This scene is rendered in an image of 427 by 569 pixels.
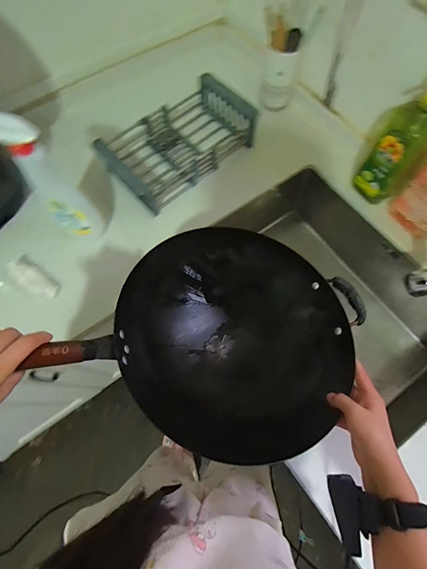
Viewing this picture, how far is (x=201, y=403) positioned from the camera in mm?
454

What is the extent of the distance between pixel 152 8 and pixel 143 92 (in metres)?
0.222

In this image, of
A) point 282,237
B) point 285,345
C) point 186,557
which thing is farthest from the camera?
point 282,237

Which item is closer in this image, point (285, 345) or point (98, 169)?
point (285, 345)

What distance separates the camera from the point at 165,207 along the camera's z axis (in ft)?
2.367

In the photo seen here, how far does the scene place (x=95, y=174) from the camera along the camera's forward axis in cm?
75.0

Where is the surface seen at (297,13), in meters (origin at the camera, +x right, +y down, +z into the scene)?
(0.188, -0.605, 0.677)

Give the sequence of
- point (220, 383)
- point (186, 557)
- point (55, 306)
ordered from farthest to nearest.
1. point (55, 306)
2. point (220, 383)
3. point (186, 557)

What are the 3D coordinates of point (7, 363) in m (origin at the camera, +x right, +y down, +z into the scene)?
(-0.205, 0.078, 0.302)

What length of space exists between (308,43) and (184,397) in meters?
0.832

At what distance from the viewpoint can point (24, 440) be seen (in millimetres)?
1063

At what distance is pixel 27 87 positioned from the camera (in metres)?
0.735

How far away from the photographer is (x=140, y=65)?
844 mm

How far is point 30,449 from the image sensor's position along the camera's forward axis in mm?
1157

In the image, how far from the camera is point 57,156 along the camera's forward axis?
2.606ft

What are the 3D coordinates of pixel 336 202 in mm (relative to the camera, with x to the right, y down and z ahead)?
(375, -251, 925)

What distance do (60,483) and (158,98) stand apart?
141.5 centimetres

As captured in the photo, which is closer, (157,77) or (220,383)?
(220,383)

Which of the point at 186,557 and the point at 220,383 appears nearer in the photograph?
the point at 186,557

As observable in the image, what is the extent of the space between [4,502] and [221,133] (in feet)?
4.783

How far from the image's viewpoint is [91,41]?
799 mm

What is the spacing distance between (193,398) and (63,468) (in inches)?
42.60

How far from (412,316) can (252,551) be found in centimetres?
69.4
